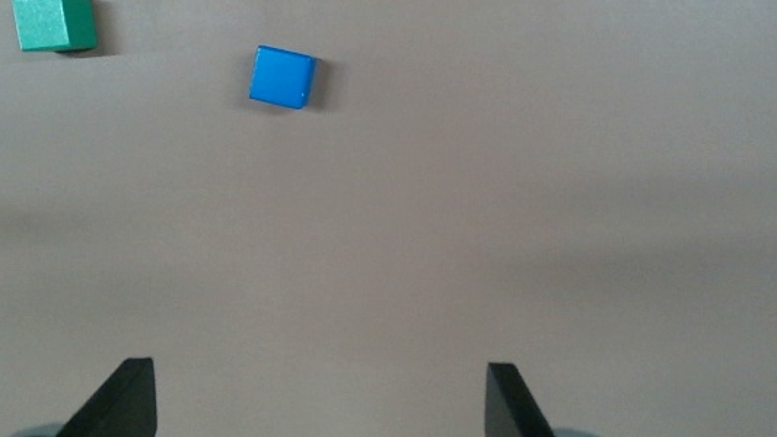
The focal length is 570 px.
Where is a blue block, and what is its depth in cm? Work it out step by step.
Position in the image: (283, 73)
Edge pixels: (252, 71), (311, 83)
Span in the image = sqrt((311 - 252)**2 + (83 - 71)**2) = 60 px
Real span ~ 5.5 cm
Depth = focal length * real span / span in the image = 570 * 5.5 / 60 = 52.2 cm
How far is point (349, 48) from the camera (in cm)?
55.2
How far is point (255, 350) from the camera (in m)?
0.616
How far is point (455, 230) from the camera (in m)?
0.579
